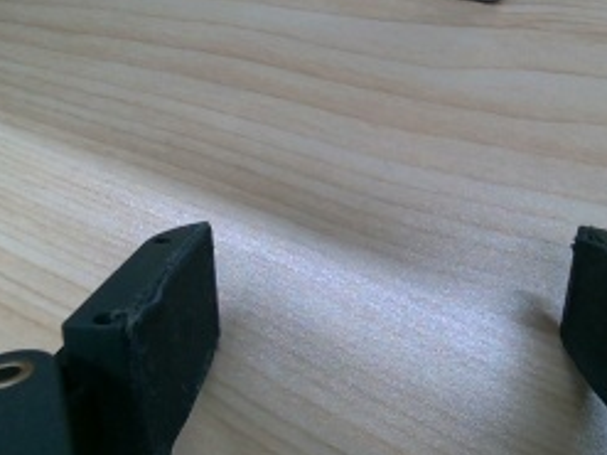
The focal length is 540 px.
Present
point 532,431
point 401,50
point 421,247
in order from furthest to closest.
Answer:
point 401,50 → point 421,247 → point 532,431

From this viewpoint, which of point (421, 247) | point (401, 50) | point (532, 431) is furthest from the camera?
point (401, 50)

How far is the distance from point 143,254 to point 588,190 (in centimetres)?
9.7

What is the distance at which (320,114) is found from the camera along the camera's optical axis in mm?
133

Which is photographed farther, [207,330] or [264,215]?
[264,215]

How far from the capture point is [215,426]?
97 mm

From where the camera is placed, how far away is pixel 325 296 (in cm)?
10.9

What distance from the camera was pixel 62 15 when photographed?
0.512 ft

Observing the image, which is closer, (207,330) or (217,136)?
(207,330)

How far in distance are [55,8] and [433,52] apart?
0.350 feet

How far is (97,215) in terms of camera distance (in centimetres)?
12.2

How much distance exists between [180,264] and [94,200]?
0.06 meters

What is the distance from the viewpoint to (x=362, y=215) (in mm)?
118

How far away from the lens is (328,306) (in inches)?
4.24

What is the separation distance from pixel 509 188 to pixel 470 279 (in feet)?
0.08

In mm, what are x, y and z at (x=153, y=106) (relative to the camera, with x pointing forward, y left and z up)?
(137, 37, 30)

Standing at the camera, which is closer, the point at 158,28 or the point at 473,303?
the point at 473,303

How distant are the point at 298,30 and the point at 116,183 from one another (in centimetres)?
6.4

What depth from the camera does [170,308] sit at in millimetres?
70

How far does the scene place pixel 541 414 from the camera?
0.09 meters

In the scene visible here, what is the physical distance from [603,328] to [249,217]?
73 millimetres

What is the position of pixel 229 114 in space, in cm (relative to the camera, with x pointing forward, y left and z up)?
(13.4, 1.8, 2.8)

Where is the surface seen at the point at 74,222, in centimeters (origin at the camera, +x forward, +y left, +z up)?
(12.2, 5.0, 0.1)
